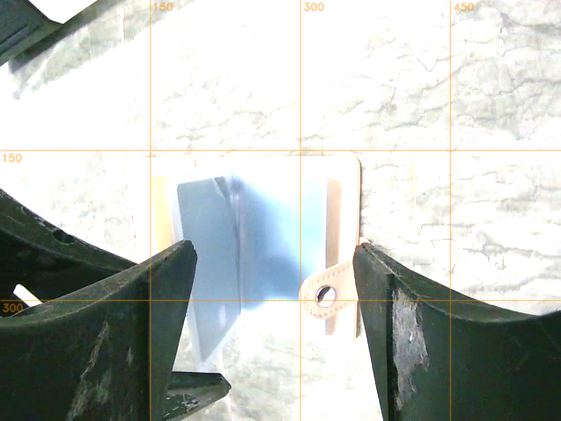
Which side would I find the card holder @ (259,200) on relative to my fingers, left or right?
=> left
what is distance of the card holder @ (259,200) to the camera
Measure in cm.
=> 19.3 cm
